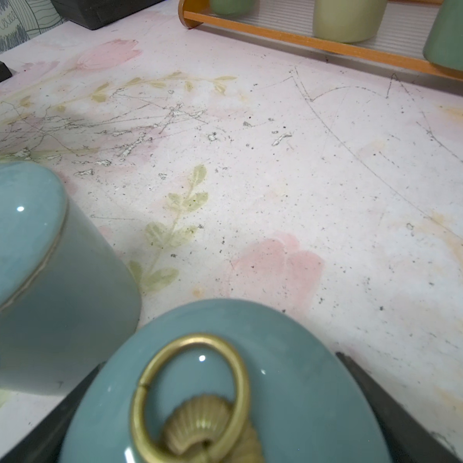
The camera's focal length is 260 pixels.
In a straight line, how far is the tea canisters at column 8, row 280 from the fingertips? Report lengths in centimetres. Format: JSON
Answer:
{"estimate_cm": 7.8}
